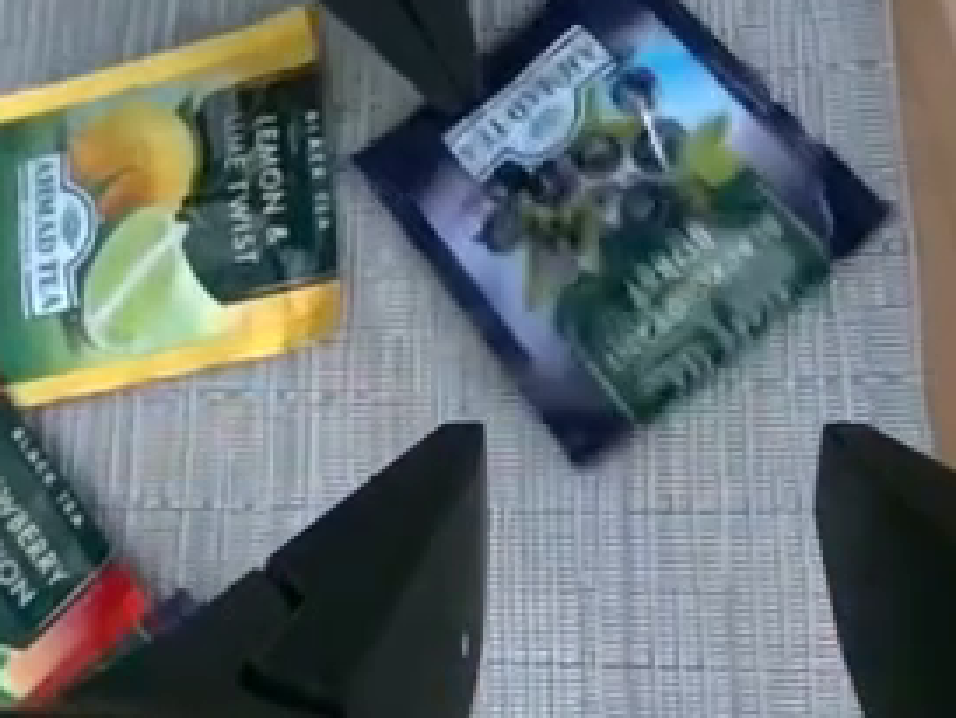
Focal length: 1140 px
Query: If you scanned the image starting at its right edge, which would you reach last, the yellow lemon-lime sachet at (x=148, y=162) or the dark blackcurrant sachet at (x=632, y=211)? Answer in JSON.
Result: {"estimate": "the yellow lemon-lime sachet"}
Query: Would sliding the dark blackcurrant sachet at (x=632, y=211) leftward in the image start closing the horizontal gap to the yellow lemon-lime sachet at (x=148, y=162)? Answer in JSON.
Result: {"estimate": "yes"}
